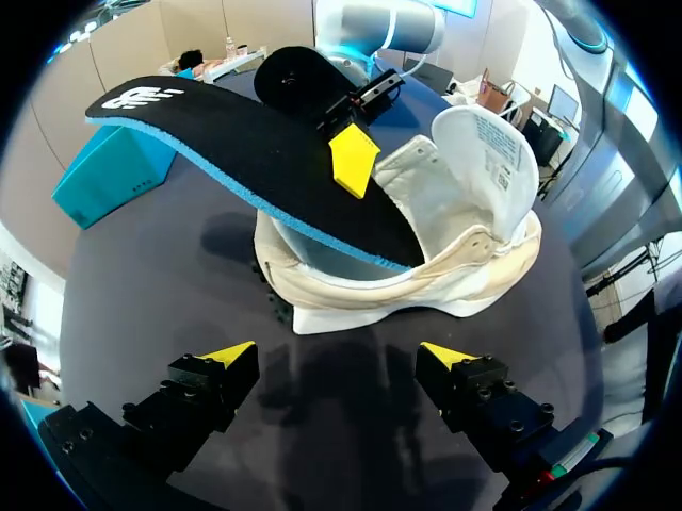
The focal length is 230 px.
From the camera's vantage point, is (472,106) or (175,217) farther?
(175,217)

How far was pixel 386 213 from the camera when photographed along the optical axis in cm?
13.6

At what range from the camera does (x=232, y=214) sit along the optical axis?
24.8 centimetres

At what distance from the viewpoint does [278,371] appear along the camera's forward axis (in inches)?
6.74

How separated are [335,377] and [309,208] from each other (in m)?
0.145

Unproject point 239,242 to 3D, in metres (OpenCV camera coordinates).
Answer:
(-0.109, -0.020, 0.230)

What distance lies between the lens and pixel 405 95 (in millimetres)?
421

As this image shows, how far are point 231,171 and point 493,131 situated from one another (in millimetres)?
124

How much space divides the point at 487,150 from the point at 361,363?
7.17 inches

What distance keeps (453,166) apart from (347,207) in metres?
0.088

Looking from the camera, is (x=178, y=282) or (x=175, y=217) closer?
(x=178, y=282)

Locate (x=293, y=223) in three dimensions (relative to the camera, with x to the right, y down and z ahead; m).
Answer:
(-0.016, -0.013, 0.078)

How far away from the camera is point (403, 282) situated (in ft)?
0.382

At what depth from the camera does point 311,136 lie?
4.60 inches

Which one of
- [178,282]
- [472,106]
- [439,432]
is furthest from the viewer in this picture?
[178,282]

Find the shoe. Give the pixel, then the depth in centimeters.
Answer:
(426, 267), 11.2 centimeters

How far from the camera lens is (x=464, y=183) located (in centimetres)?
13.7

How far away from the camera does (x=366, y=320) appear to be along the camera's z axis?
0.605 ft

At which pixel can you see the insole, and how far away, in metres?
(244,138), 0.079 metres
